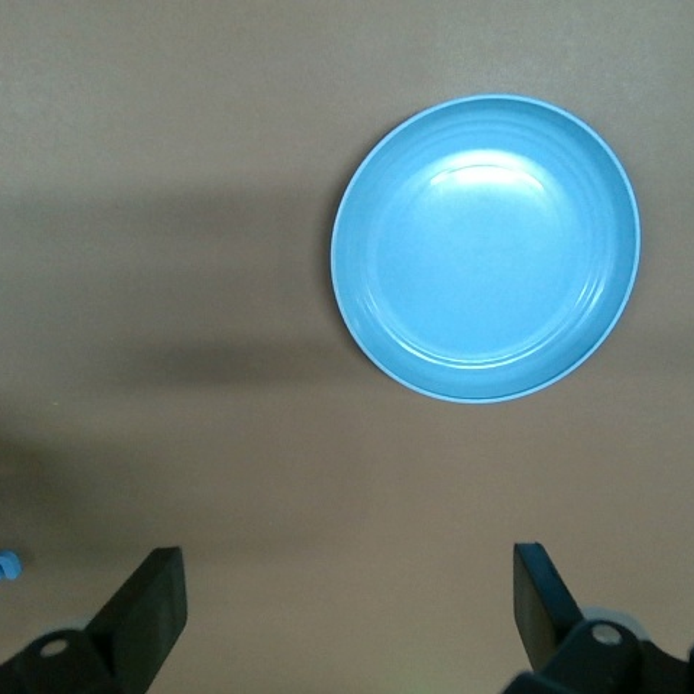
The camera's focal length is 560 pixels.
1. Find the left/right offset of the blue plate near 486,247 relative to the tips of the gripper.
Roughly 3.1 inches right.
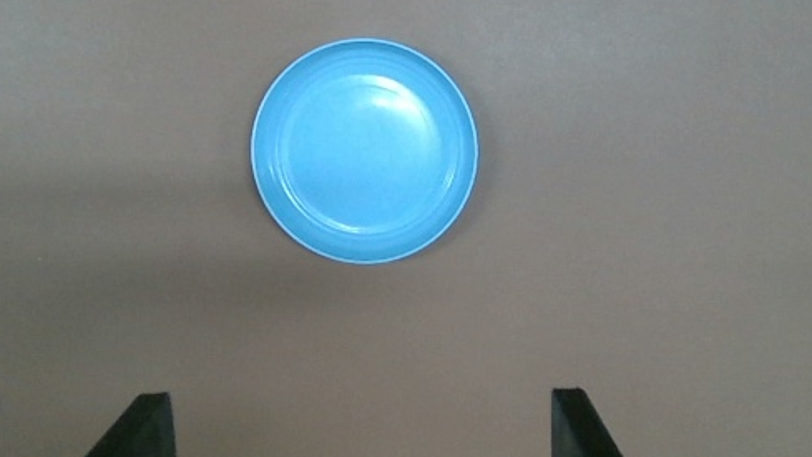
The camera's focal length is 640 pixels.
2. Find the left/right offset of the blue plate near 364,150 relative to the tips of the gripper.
Roughly 0.9 inches left.
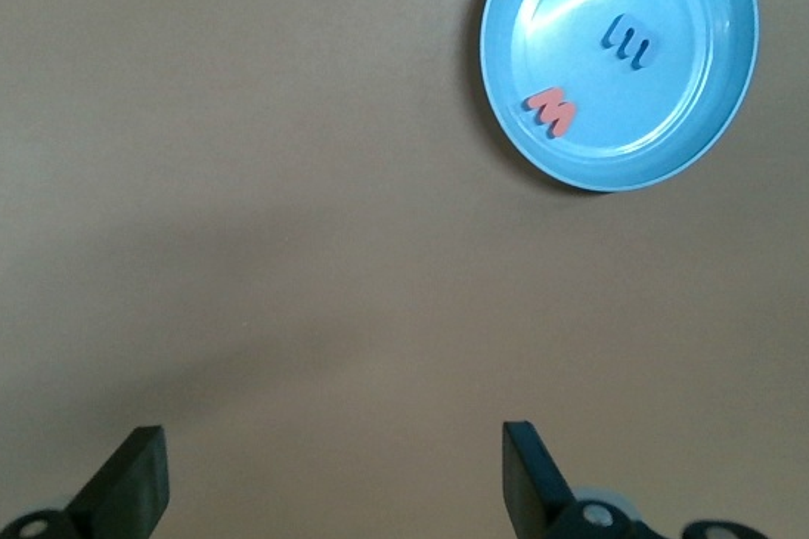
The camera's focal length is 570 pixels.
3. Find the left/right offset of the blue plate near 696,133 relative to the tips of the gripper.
Roughly 9.6 inches right.
